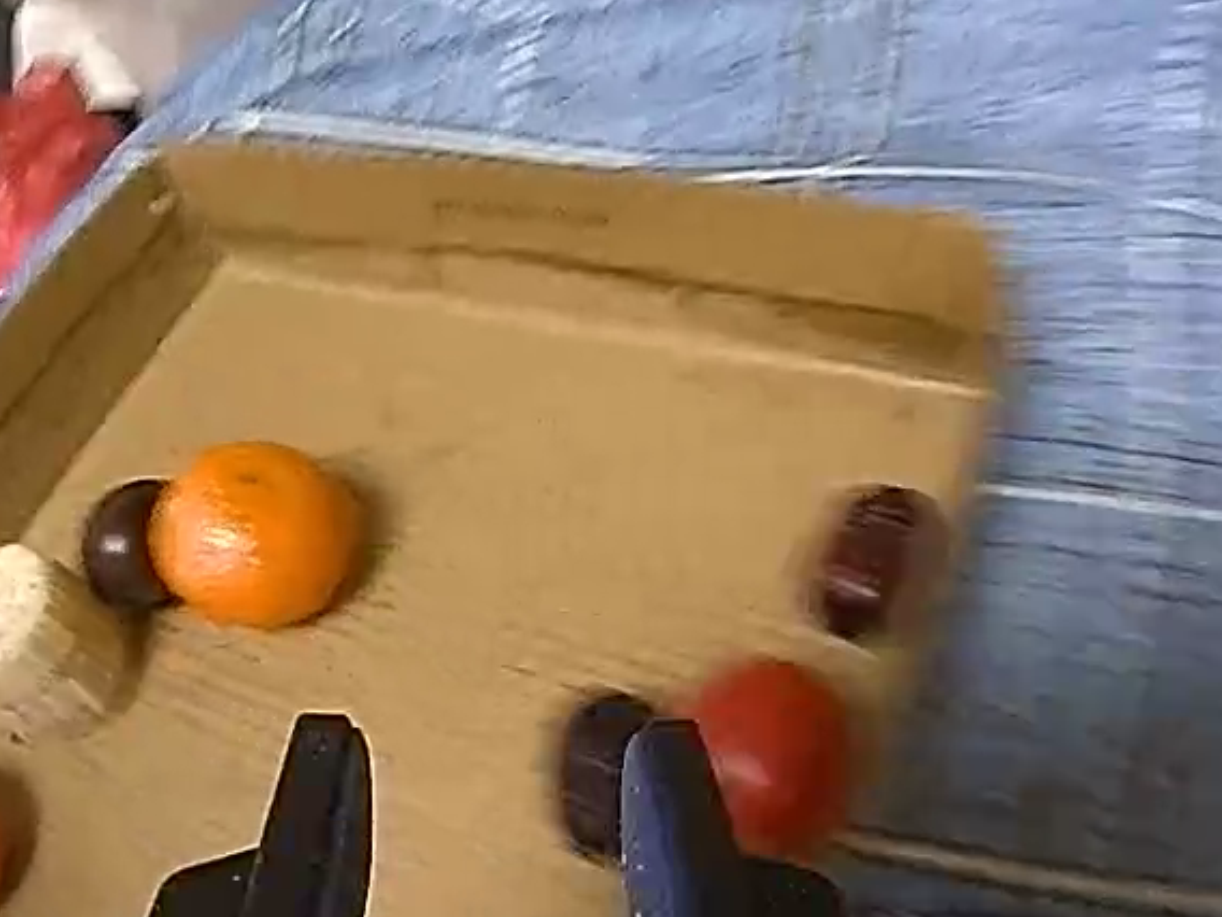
### If the photo were read like a map with north at the top, which of the red tomato @ <771, 717> or the small orange @ <257, 534> would be further south?
the red tomato

### Which way, left or right in the camera's view, would the red tomato @ <771, 717> move if kicked on the side turned toward the small orange @ <257, 534>?
right

### Turn this picture upside down. Is the red tomato @ <771, 717> then on the left or right of the small orange @ <257, 534>?
left

